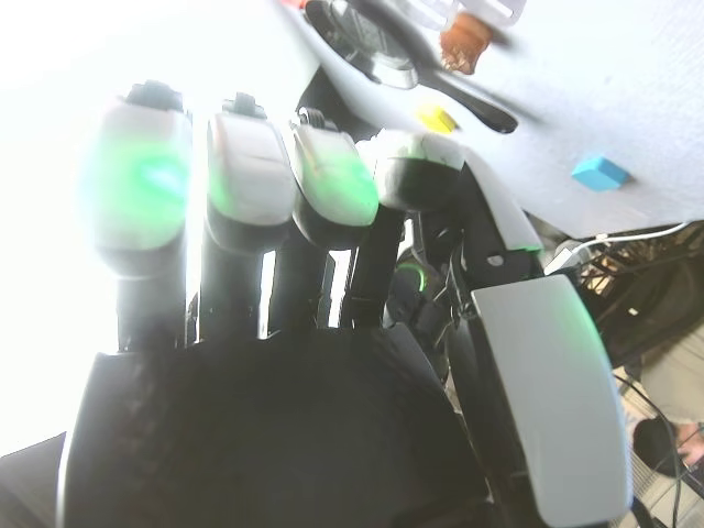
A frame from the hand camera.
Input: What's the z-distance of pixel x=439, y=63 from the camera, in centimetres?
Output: Pixel x=439, y=63 sits 38.0 centimetres from the camera.
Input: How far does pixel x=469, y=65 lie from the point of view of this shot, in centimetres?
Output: The camera sees pixel x=469, y=65 at a depth of 31.9 centimetres.
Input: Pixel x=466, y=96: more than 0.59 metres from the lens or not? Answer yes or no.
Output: No
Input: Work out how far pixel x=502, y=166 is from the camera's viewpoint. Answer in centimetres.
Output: Pixel x=502, y=166 has a depth from the camera of 56.5 centimetres.
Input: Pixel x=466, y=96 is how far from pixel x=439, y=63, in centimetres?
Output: The segment joining pixel x=439, y=63 and pixel x=466, y=96 has a length of 5.2 centimetres.
